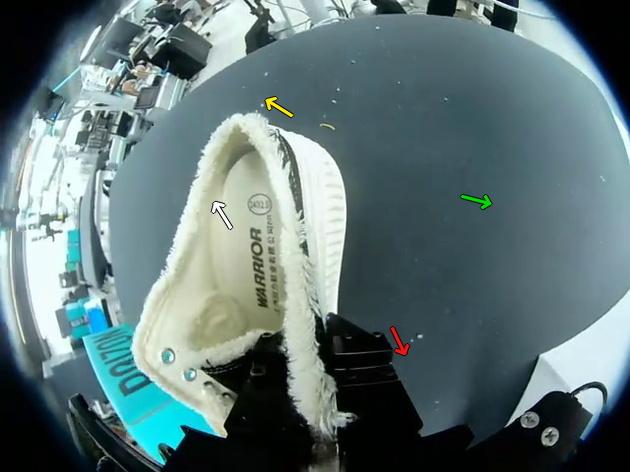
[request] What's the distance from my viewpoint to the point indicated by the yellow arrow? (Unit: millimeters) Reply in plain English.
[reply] Along the camera's viewing axis, the point indicated by the yellow arrow is 156 mm out.
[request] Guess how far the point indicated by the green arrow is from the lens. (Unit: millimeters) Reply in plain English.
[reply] The distance between the lens and the point indicated by the green arrow is 108 mm.
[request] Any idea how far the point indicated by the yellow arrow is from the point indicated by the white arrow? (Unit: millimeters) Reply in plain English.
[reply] The Euclidean distance from the point indicated by the yellow arrow to the point indicated by the white arrow measures 123 mm.
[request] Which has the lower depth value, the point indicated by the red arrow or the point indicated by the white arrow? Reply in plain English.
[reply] Between the point indicated by the red arrow and the point indicated by the white arrow, the one that comes first in depth is the point indicated by the white arrow.
